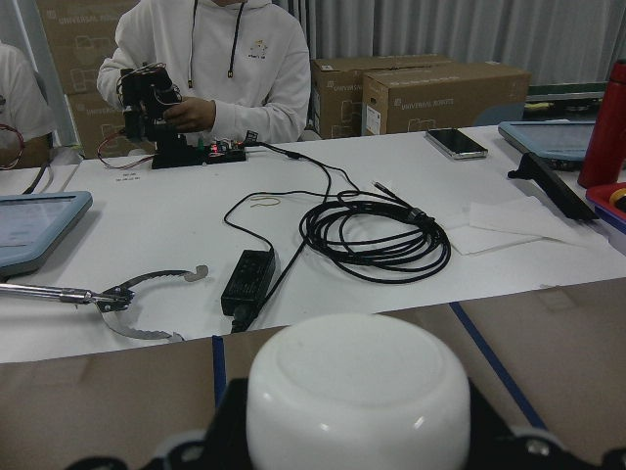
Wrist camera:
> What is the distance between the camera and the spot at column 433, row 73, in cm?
267.7 centimetres
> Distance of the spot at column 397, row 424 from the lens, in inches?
4.0 inches
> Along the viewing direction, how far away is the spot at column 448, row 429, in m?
0.106 metres
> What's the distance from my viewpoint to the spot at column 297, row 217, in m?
0.775 metres
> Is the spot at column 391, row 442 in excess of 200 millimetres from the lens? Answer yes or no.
No
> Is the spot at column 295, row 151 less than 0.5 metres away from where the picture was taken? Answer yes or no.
No
